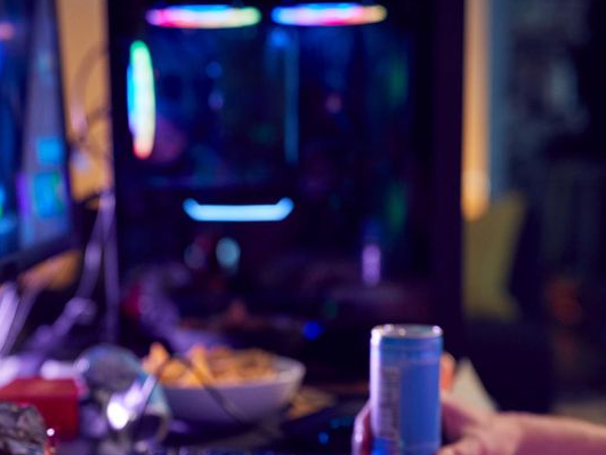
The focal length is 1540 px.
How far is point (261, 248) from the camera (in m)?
1.790
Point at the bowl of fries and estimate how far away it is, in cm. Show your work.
Pixel: (224, 383)
Edges: (145, 369), (299, 386)
Size in pixels = sqrt((299 - 145)^2 + (386 - 369)^2) = 155 px
Real size: about 15.0 cm
Depth = focal length * real size / size in pixels = 1540 * 15.0 / 155 = 149.0 cm
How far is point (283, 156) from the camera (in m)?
1.770
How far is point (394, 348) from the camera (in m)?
1.153
